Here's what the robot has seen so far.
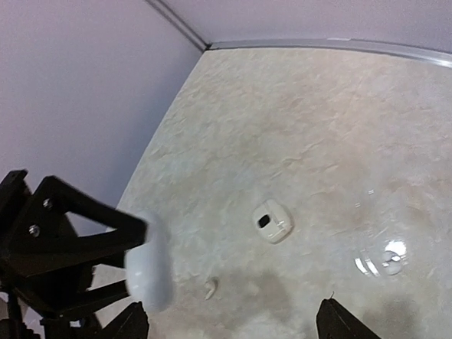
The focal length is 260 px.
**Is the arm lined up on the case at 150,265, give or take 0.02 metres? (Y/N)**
N

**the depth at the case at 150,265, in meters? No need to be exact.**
0.13

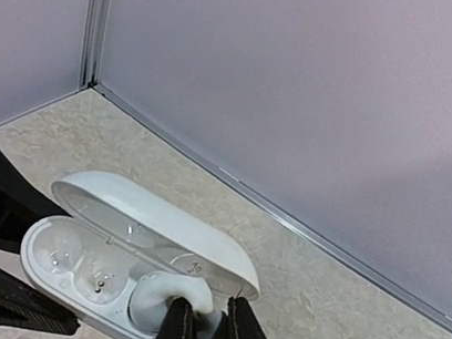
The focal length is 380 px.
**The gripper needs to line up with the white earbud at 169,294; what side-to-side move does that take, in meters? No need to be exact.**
0.01 to the left

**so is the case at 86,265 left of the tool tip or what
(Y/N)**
Y

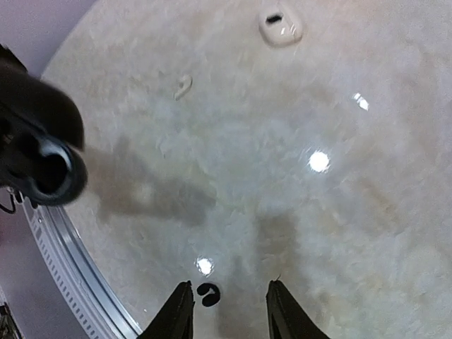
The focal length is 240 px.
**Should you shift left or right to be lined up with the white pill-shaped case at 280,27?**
right

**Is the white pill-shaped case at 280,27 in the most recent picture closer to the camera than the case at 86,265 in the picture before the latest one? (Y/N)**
N

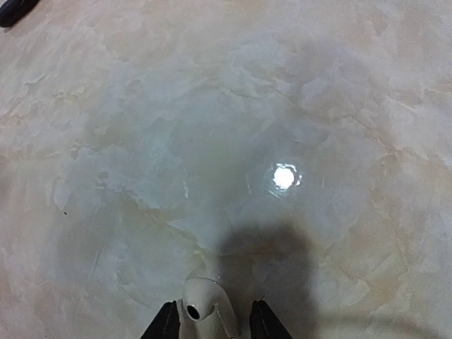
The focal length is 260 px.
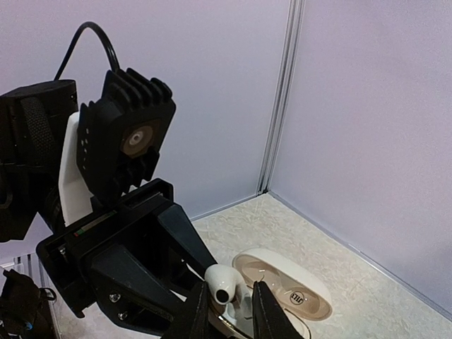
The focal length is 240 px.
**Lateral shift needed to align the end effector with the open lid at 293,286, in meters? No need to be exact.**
0.03 to the right

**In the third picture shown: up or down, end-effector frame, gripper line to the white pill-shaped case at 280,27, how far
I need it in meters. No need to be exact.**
0.13 up

